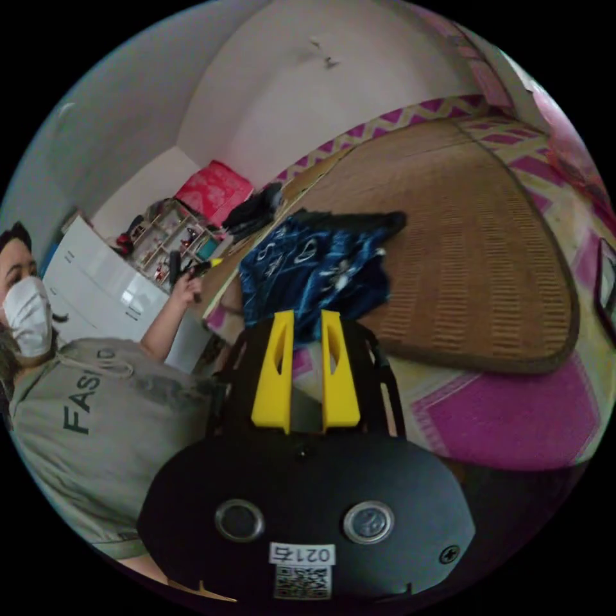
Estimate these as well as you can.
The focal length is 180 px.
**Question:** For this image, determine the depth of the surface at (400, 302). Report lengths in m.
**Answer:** Maybe 0.26 m.

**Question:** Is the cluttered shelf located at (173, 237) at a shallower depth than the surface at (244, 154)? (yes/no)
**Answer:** no

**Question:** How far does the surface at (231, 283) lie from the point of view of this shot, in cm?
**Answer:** It's roughly 83 cm from the lens.

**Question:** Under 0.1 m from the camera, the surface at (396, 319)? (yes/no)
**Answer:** no

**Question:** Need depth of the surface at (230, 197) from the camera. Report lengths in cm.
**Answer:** Around 279 cm.

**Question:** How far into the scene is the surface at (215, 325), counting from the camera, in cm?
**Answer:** The surface at (215, 325) sits about 72 cm away.

